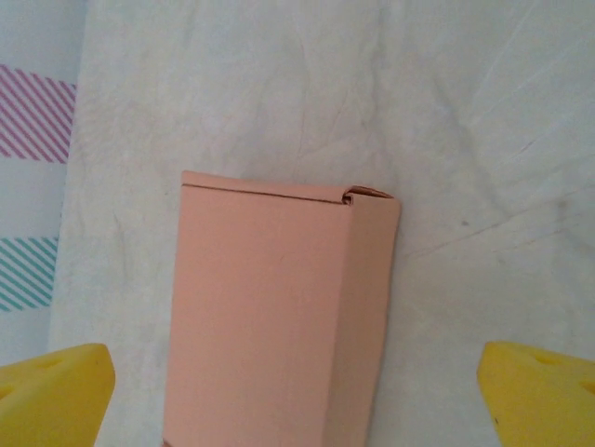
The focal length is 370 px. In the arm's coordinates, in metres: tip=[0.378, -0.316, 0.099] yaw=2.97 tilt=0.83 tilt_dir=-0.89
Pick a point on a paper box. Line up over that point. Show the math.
Paper box: at (270, 317)
Going straight down, the gripper lands at: (414, 313)
Gap right in the image ~ -0.043 m
Gap up in the image ~ 0.001 m
Image right, in the arm's axes = (cos(yaw), sin(yaw)) = (cos(2.97), sin(2.97)) = (-0.985, 0.171)
Image up, in the arm's axes = (-sin(yaw), cos(yaw)) = (-0.171, -0.985)
Move = gap right * image right + gap up * image up = -0.043 * (-0.985, 0.171) + 0.001 * (-0.171, -0.985) = (0.042, -0.008) m
Goal = tip + move = (0.378, -0.316) + (0.042, -0.008) = (0.420, -0.324) m
Distance to move = sqrt(0.042**2 + (-0.008)**2) = 0.043 m
Already lined up (within 0.02 m)? 0.043 >= 0.02, so no
